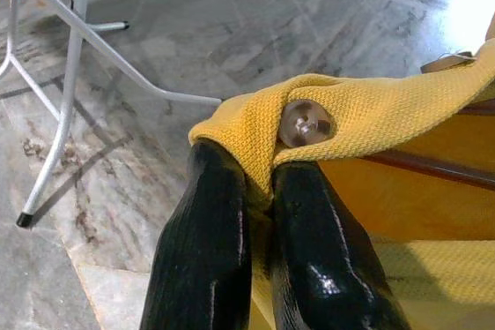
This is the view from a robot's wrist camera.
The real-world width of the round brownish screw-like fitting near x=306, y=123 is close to 1.2 cm.
